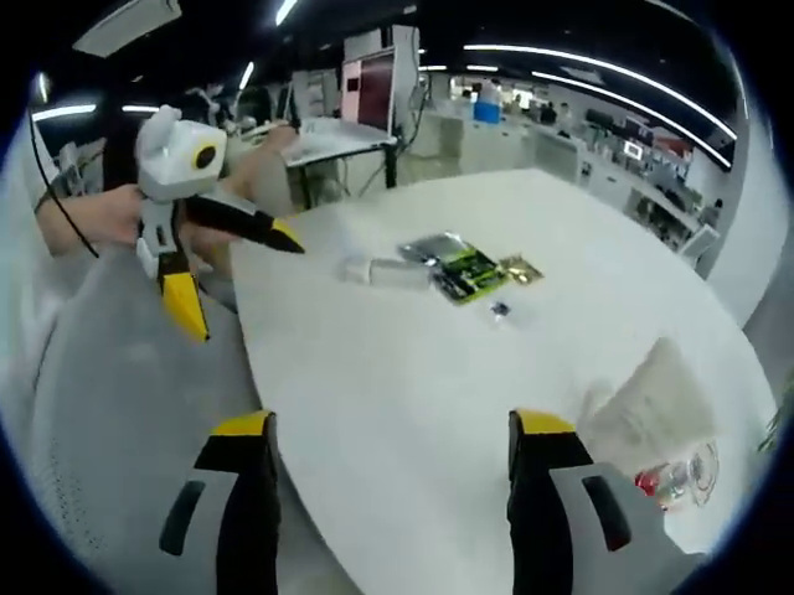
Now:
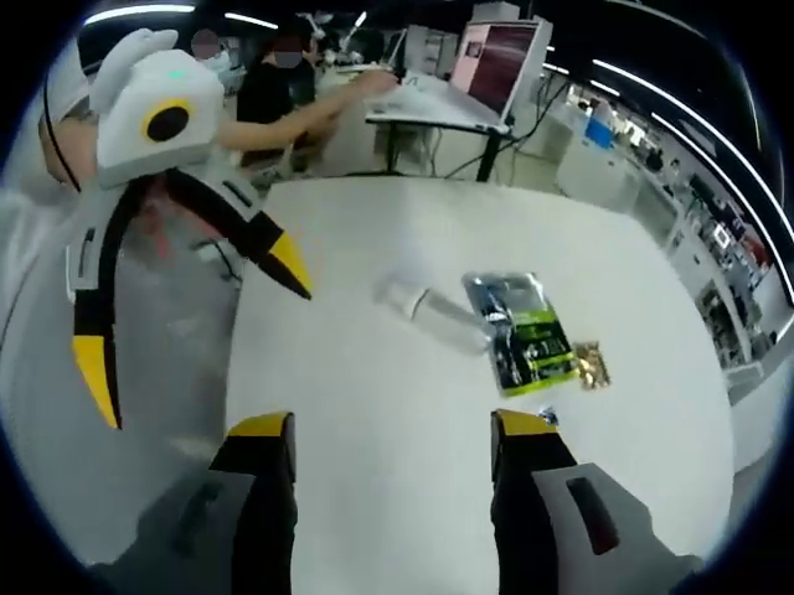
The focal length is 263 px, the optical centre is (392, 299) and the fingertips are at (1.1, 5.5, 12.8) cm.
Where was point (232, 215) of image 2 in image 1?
[240, 215]
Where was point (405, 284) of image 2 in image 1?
[355, 263]
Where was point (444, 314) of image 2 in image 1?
[393, 268]
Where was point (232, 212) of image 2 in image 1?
[240, 214]
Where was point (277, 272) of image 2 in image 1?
[278, 242]
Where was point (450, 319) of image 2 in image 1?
[398, 270]
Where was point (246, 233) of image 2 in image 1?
[249, 227]
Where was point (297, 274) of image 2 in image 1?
[294, 238]
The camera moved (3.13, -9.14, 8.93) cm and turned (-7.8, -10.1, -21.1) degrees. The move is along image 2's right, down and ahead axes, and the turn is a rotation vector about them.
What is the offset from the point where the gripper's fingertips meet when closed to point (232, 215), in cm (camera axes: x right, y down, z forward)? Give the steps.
Match in image 1: (240, 215)
Lens distortion: significant, but it mostly cancels in the depth
Corrected for the turn = (240, 215) rotated by (7.8, 10.1, 21.1) degrees = (333, 140)
Shift in x = 333 - 232 = 101 px
Pixels from centre = 333 - 392 = -59 px
Depth = (focal length · move right - pixels from centre · move ahead) / shift = (263 · 3.13 - (-59) · 8.93) / 101 = (823.19 - (-526.87)) / 101 = 1350.06 / 101 = 13.4 cm
Right of the camera ≈ -9.8 cm
Down from the camera ≈ -5.2 cm
Offset = (right, down, depth) - fingertips = (-9.8, -5.2, 13.4) - (1.1, 5.5, 12.8) = (-10.9, -10.7, 0.6) cm
Between the fingers? no
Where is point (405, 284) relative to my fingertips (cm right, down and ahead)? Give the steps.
Match in image 1: (355, 263)
Lens distortion: small
Corrected for the turn = (355, 263) rotated by (7.8, 10.1, 21.1) degrees = (423, 224)
Shift in y = 224 - 284 = -60 px
Pixels from centre = 224 - 299 = -75 px
Depth = (focal length · move down - pixels from centre · move ahead) / shift = (263 · (-9.14) - (-75) · 8.93) / (-60) = (-2403.82 - (-669.75)) / (-60) = -1734.07 / (-60) = 28.9 cm
Right of the camera = (x - centre x) · depth / focal length = (405 - 392) · 28.9 / 263 = 1.4 cm
Down from the camera = (y - centre y) · depth / focal length = (284 - 299) · 28.9 / 263 = -1.6 cm
Offset = (right, down, depth) - fingertips = (1.4, -1.6, 28.9) - (1.1, 5.5, 12.8) = (0.3, -7.1, 16.1) cm
Between the fingers? no
